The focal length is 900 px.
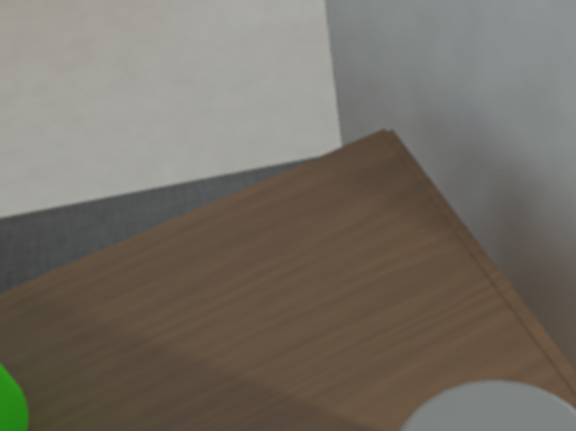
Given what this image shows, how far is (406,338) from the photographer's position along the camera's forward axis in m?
0.44

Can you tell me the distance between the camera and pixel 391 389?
1.402ft

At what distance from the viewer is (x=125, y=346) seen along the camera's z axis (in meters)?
0.46

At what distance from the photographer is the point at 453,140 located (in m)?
0.60

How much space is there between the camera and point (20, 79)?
2499mm

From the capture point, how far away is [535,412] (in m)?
0.30

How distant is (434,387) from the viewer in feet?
1.39

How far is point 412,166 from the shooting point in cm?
51.1
